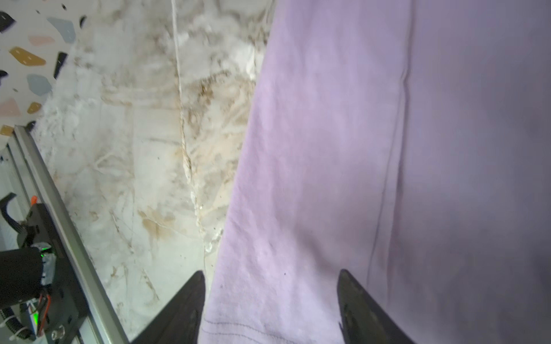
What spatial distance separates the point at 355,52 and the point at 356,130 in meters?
0.059

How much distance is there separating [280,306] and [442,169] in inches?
5.57

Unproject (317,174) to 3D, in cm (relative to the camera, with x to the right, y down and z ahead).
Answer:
(3.6, 0.3, 14.8)

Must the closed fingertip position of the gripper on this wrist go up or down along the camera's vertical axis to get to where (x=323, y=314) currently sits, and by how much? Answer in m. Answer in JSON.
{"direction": "down", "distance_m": 0.043}

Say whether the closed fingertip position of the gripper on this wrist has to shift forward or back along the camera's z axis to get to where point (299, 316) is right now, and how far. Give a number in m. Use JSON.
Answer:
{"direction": "forward", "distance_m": 0.046}

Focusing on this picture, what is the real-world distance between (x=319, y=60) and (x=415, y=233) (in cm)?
13.8

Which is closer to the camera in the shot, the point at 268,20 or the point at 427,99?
the point at 427,99

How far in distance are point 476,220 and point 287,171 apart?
0.118 meters

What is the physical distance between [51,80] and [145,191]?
399 mm

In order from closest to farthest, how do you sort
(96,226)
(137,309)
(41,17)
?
(137,309) < (96,226) < (41,17)

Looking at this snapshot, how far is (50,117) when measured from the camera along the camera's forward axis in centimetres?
33.9

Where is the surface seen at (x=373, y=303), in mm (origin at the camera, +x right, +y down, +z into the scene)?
(38, 46, 71)

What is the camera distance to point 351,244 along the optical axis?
0.134m

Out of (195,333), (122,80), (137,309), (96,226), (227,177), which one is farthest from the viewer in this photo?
(122,80)

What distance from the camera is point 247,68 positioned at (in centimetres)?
18.7

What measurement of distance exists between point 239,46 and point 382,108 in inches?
5.78

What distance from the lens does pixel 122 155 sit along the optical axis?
244 millimetres

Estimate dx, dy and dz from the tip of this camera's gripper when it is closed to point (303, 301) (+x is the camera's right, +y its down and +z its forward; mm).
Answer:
(25, 39, 46)

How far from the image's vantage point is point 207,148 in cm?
19.3

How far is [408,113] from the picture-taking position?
0.430ft

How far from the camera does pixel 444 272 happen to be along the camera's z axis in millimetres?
114

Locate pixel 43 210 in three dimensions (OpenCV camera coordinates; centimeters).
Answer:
(-34.8, 5.7, 29.4)

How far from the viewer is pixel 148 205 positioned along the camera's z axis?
21.5 centimetres

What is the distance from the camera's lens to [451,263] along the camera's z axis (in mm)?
113

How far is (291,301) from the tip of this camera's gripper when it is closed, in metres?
0.066

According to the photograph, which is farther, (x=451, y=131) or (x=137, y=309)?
(x=137, y=309)

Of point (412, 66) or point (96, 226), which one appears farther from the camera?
point (96, 226)
